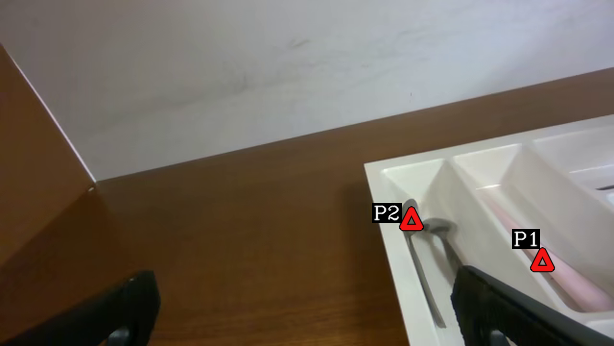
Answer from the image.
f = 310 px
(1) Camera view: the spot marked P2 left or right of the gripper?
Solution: My answer: right.
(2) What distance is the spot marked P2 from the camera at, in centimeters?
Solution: Maybe 32.5 cm.
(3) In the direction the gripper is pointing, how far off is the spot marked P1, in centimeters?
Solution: Close to 13.3 cm.
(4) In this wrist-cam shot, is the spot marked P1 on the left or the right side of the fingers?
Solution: My answer: right.
